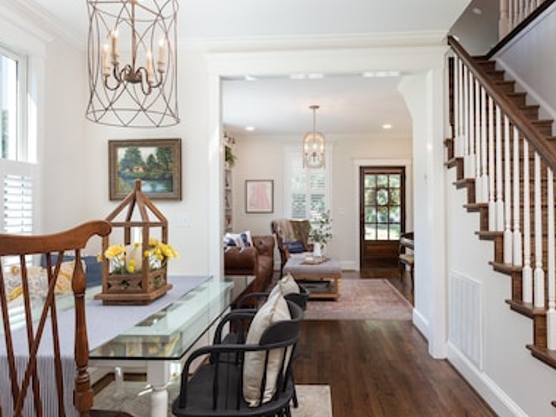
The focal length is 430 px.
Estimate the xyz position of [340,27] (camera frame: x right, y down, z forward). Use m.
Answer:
(0.49, -1.42, 3.32)

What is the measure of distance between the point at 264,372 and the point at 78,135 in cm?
290

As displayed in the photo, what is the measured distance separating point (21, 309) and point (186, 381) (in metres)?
0.98

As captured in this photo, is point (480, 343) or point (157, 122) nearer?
point (480, 343)

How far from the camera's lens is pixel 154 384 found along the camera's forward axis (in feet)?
5.20

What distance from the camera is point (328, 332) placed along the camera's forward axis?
13.8ft

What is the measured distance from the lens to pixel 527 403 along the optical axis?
7.20 ft

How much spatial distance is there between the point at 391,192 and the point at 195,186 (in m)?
5.78

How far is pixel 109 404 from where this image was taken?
2734 mm

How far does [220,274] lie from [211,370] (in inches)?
62.2

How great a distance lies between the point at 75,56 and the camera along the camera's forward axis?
3.65m

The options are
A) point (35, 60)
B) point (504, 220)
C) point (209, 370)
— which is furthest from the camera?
point (35, 60)

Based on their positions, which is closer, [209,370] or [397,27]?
[209,370]

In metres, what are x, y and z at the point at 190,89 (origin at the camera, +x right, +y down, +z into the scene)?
(-0.74, -1.01, 3.65)

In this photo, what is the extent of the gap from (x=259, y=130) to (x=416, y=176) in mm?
4399

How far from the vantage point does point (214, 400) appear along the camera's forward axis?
5.56 ft

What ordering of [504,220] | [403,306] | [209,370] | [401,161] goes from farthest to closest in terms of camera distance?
[401,161] → [403,306] → [504,220] → [209,370]

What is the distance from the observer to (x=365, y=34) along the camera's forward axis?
3.45 metres

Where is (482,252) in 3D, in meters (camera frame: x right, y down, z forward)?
(1.35, 0.29, 2.81)

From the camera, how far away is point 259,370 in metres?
1.69

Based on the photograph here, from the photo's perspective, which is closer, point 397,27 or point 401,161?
point 397,27

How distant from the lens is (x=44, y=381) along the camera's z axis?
4.59 ft

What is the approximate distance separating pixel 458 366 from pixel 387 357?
21.8 inches
